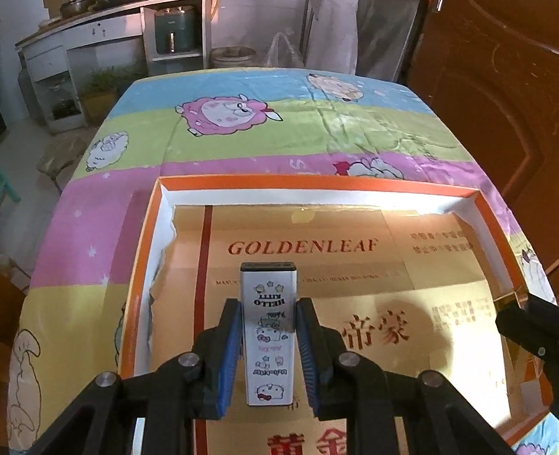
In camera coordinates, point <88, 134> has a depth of 135.4 centimeters.
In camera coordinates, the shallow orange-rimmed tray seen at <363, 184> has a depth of 21.4 centimeters.
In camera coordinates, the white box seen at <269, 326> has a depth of 11.8 centimeters.
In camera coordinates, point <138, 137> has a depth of 28.0 centimeters.
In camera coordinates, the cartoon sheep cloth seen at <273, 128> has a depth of 30.4 centimeters.
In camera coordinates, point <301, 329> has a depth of 10.4 centimeters.
